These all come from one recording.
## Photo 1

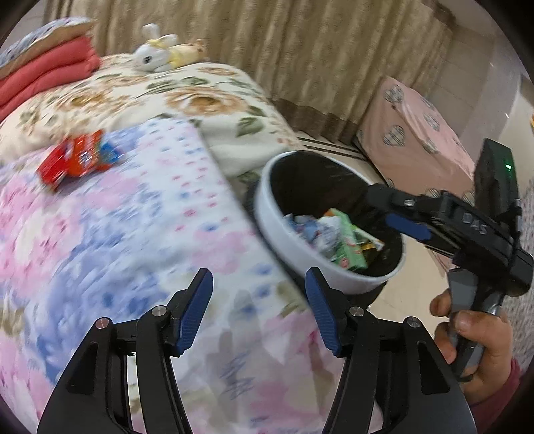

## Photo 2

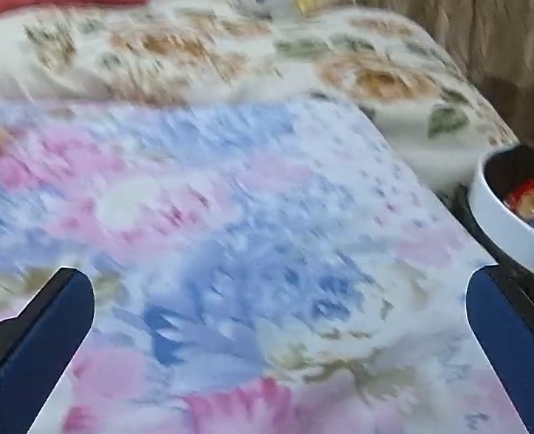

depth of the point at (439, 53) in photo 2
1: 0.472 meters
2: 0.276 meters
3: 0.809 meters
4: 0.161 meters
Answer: 3
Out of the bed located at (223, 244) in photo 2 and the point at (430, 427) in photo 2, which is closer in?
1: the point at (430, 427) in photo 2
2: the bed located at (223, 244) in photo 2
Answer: 1
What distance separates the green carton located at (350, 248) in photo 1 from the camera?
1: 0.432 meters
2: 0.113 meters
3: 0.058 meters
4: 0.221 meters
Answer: 4
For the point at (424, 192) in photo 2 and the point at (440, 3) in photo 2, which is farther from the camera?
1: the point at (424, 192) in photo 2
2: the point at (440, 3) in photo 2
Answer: 2
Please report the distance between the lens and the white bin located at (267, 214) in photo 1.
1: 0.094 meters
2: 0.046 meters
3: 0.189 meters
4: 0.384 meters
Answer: 3
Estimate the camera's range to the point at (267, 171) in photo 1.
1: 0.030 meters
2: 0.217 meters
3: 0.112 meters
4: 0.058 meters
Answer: 2
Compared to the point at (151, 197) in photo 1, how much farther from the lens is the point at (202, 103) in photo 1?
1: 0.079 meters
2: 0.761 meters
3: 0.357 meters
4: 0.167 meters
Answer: 4
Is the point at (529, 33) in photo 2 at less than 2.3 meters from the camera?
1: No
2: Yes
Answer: 2
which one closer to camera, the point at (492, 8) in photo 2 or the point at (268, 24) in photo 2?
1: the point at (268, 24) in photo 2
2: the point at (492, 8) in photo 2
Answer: 1
